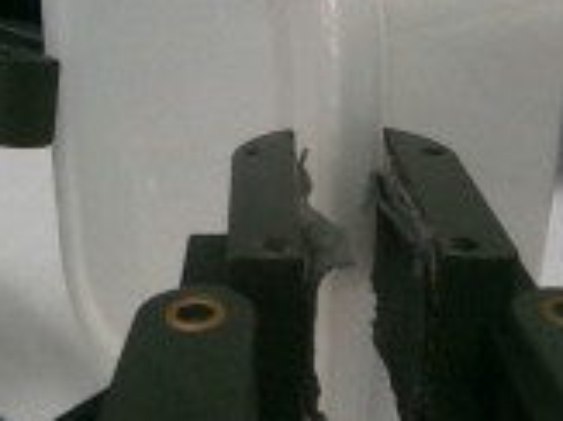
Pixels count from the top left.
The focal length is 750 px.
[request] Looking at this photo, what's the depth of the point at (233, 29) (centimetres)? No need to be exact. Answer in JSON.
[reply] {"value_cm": 14}
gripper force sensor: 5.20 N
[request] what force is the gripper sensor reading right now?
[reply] the gripper force sensor reads 5.20 N.
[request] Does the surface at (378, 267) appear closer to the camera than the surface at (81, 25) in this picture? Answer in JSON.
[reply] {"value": true}
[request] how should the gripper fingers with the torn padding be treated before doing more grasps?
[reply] replace the worn padding first
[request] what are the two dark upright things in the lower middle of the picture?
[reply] gripper fingers
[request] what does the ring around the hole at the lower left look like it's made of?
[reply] brass or a similar metal
